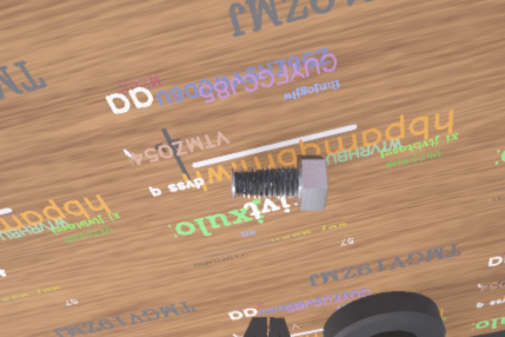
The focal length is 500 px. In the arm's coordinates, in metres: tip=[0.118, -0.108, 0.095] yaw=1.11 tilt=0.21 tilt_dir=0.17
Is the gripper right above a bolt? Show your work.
Bolt: pixel (287, 182)
Spot straight below the gripper: (247, 100)
Offset right in the image ≈ 0.016 m
Offset up in the image ≈ -0.035 m
Image right, in the arm's axes = (cos(yaw), sin(yaw)) = (cos(1.11), sin(1.11)) = (0.445, 0.896)
Image up, in the arm's axes = (-sin(yaw), cos(yaw)) = (-0.896, 0.445)
Move = offset right × image right + offset up × image up = 0.016 × (0.445, 0.896) + (-0.035) × (-0.896, 0.445) = (0.038, -0.001) m
New position = tip + move = (0.118, -0.108) + (0.038, -0.001) = (0.156, -0.109) m
Distance to move = √(0.038² + (-0.001)²) = 0.038 m
Lined up (within 0.02 m)? 0.038 ≥ 0.02, so no
